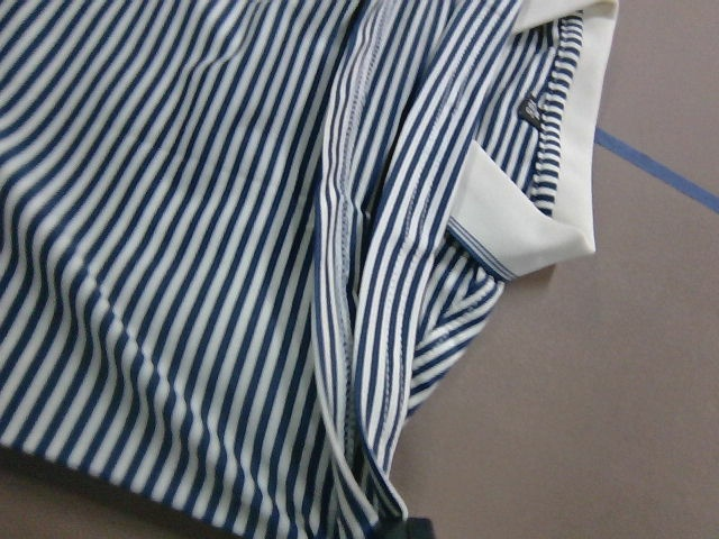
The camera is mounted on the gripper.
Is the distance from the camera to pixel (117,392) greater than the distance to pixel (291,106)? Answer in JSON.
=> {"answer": false}
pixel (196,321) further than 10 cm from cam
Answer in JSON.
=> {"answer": true}
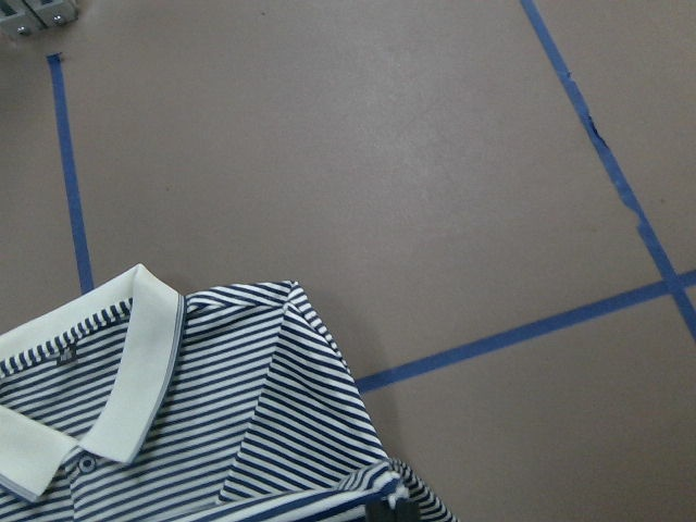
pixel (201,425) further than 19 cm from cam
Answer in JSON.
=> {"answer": true}
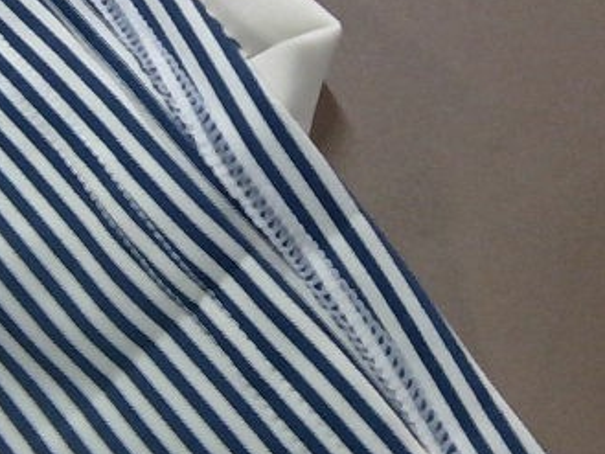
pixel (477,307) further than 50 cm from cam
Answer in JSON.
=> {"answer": false}
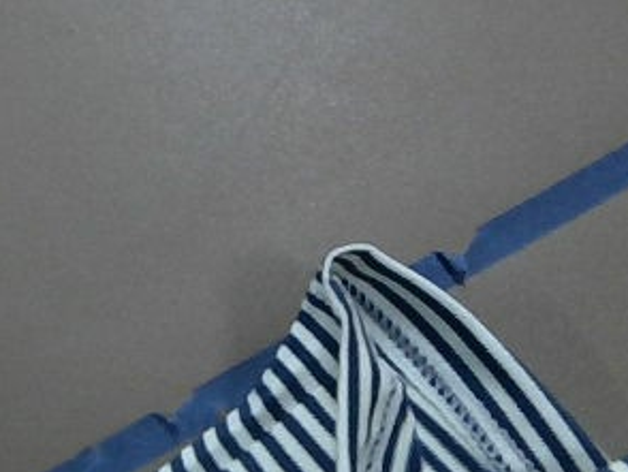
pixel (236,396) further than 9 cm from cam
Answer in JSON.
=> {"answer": true}
